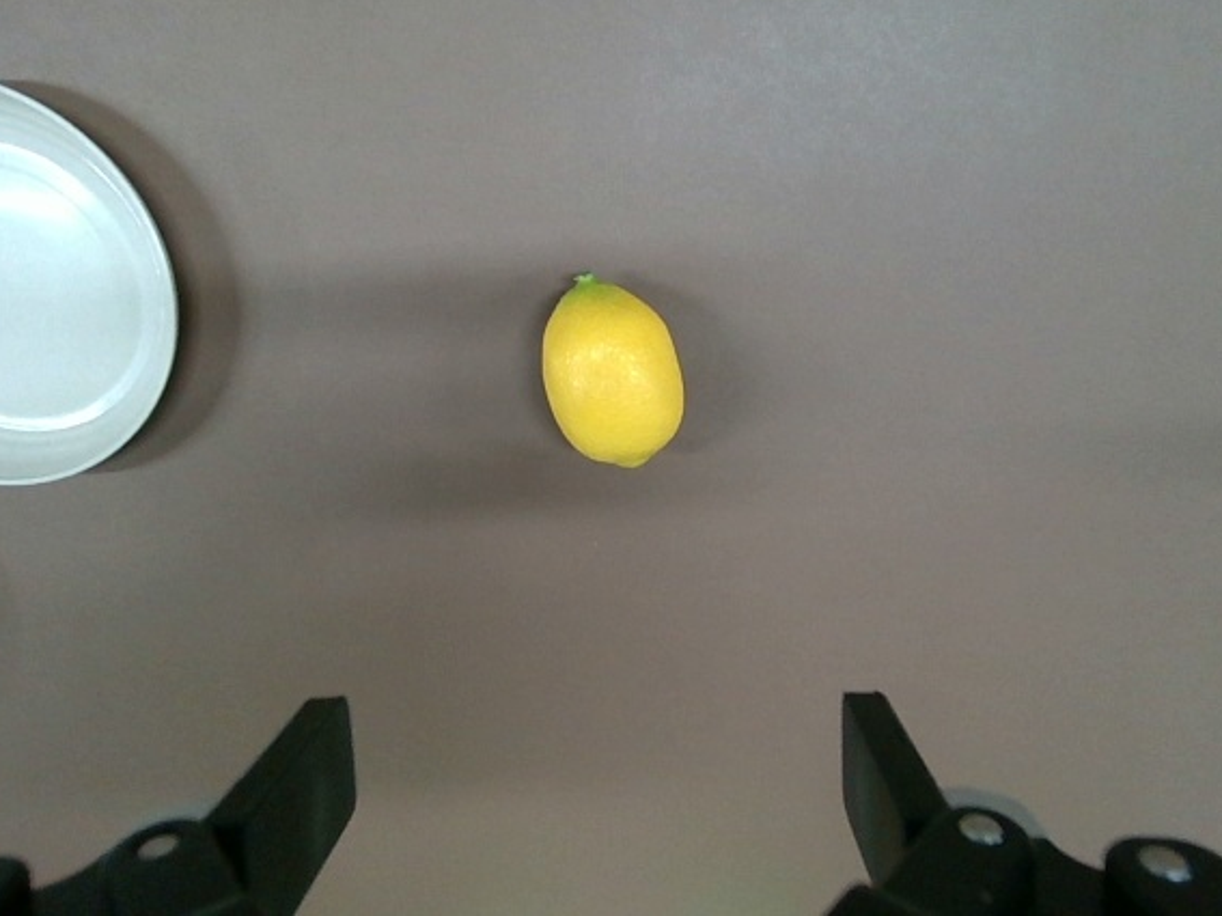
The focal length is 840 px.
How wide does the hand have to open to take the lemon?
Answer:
Around 0.061 metres, I'd say.
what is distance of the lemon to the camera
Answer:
Close to 0.364 metres.
